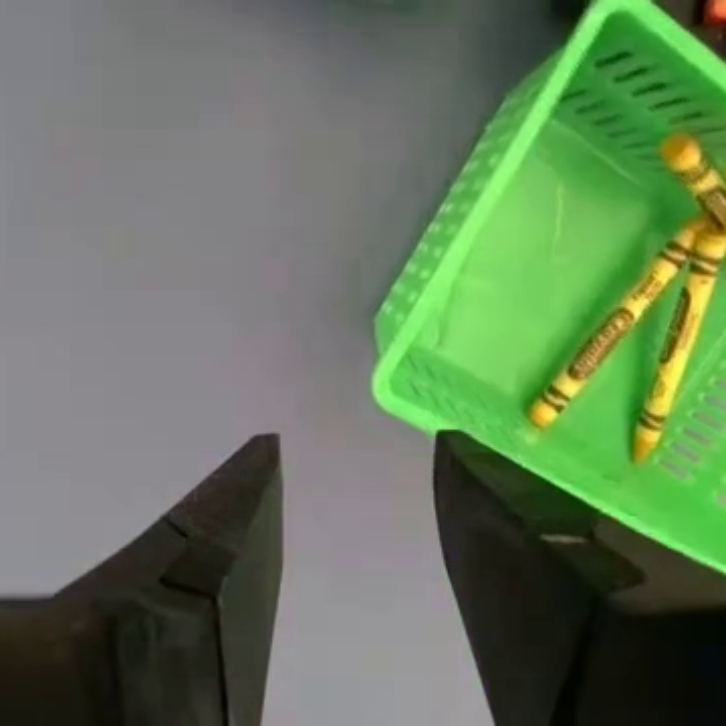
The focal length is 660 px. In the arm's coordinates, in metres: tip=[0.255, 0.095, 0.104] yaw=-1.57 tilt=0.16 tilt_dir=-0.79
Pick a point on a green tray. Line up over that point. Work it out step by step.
Green tray: pixel (620, 303)
Where the gripper would land: (290, 337)
Offset right in the picture ≈ 0.109 m
Offset up in the picture ≈ 0.011 m
Picture right, in the arm's axes = (cos(yaw), sin(yaw)) = (cos(-1.57), sin(-1.57)) = (0.001, -1.000)
Picture up, in the arm's axes = (-sin(yaw), cos(yaw)) = (1.000, 0.001)
Move = offset right × picture right + offset up × picture up = 0.109 × (0.001, -1.000) + 0.011 × (1.000, 0.001) = (0.011, -0.109) m
Target = tip + move = (0.255, 0.095) + (0.011, -0.109) = (0.266, -0.014) m
Distance to move = √(0.011² + (-0.109)²) = 0.110 m
Lined up already (within 0.02 m)? 0.110 ≥ 0.02, so no
